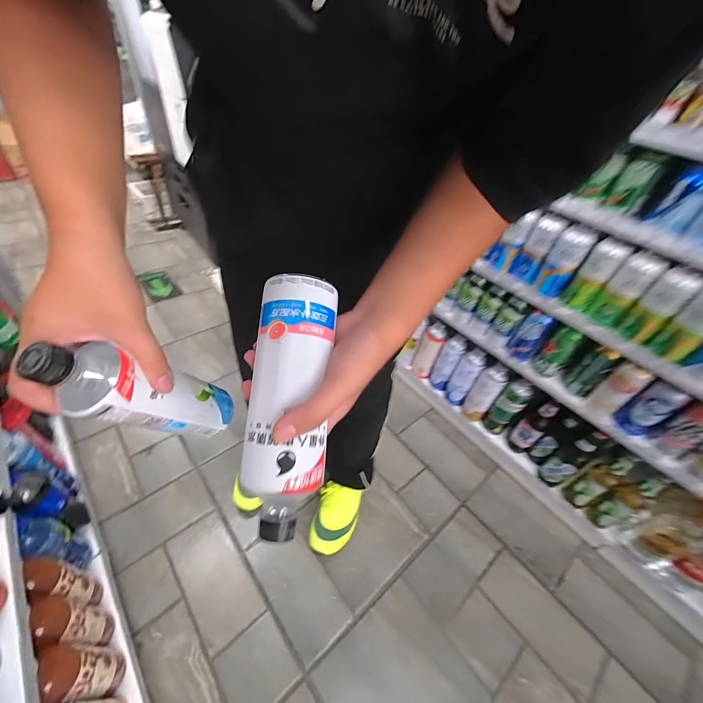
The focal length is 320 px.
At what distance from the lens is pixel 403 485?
1044mm

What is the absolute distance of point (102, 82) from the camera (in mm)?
278

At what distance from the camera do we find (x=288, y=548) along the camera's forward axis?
0.869m

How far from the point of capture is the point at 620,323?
71.4 centimetres

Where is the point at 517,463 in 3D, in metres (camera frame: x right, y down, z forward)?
(0.559, 0.377, 1.075)

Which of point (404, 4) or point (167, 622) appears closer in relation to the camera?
point (404, 4)

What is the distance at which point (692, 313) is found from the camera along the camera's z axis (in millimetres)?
605

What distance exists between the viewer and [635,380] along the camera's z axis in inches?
28.42

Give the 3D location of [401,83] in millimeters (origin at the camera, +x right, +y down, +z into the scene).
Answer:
(43, -230, 273)

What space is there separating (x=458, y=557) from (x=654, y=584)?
1.726 feet

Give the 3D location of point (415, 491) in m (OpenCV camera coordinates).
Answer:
(0.208, 0.455, 1.034)

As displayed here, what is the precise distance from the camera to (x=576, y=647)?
82.3cm

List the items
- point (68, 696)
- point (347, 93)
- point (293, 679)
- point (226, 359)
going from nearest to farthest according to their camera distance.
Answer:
point (347, 93) → point (68, 696) → point (293, 679) → point (226, 359)

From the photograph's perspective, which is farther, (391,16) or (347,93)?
(347,93)

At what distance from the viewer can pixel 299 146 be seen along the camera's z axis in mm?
360

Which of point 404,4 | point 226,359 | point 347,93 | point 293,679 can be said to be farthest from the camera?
point 226,359

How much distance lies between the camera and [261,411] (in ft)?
0.810

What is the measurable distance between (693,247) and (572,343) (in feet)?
0.932

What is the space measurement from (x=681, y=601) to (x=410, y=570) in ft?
2.306

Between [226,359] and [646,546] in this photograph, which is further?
[226,359]

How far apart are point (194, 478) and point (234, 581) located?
1.045ft

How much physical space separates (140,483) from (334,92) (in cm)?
111.3

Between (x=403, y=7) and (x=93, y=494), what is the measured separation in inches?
47.79
